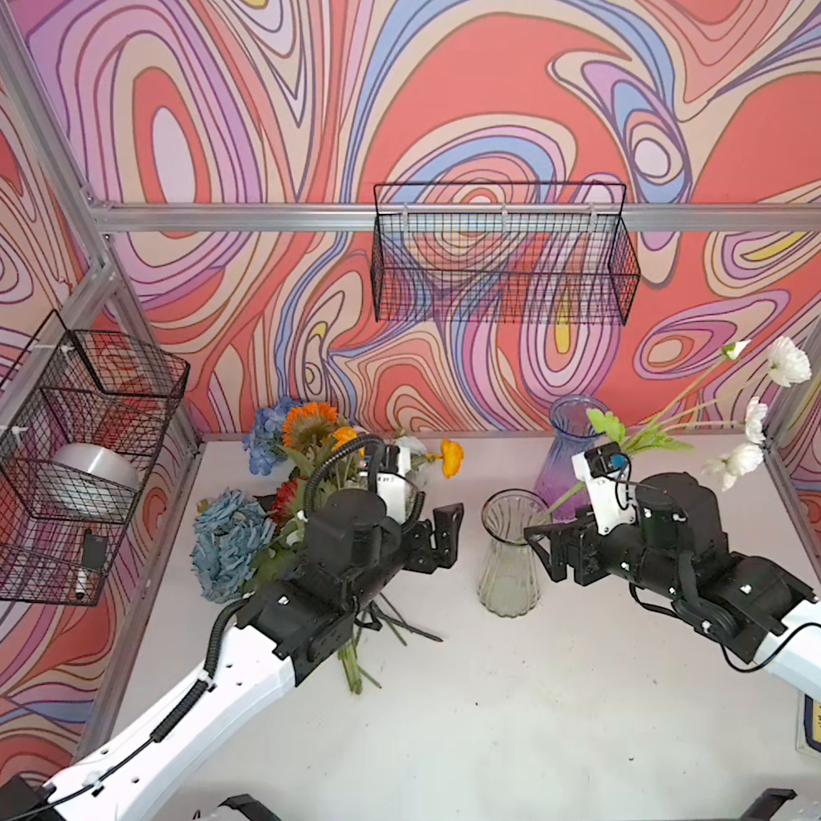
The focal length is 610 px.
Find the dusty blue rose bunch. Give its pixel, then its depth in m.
(230, 535), 0.909 m
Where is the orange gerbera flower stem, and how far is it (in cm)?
(303, 425), 99.5 cm
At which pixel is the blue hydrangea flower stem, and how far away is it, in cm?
(263, 442), 112.6 cm
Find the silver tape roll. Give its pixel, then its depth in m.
(85, 479), 0.708 m
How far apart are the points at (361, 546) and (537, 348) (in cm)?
71.4
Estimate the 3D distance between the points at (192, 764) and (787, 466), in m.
1.22
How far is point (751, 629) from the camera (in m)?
0.51
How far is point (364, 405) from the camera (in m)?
1.23
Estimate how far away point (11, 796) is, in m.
0.40
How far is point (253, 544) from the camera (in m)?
0.89
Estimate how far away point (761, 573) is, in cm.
53.9
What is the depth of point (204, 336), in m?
1.10
